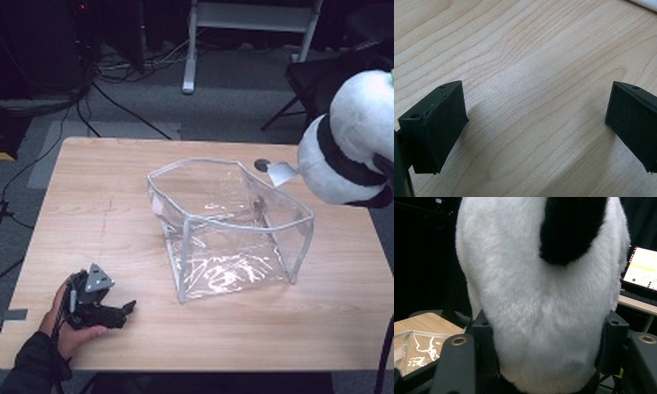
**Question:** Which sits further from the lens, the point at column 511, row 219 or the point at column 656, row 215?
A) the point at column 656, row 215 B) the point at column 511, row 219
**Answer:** A

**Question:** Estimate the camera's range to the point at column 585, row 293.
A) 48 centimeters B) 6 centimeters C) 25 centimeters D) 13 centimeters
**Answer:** B

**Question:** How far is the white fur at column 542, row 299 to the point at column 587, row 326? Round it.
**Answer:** 2 centimeters

